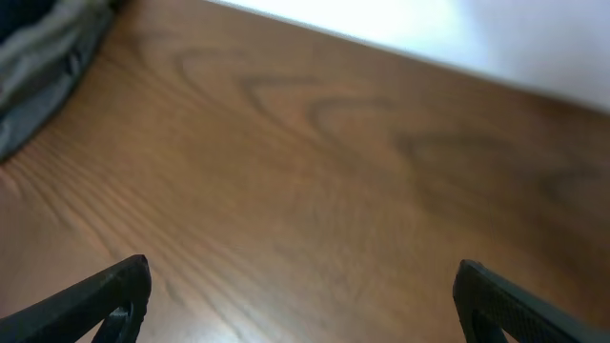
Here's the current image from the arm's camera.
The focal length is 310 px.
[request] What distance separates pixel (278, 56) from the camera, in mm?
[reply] 383 millimetres
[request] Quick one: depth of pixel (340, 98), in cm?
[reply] 35.1 centimetres
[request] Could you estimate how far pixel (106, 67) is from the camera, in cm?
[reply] 43.2 centimetres
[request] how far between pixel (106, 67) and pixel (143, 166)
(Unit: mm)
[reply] 175 millimetres
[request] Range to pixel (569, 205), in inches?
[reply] 10.9 inches
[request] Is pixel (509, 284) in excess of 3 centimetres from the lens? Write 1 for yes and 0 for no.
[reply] 1
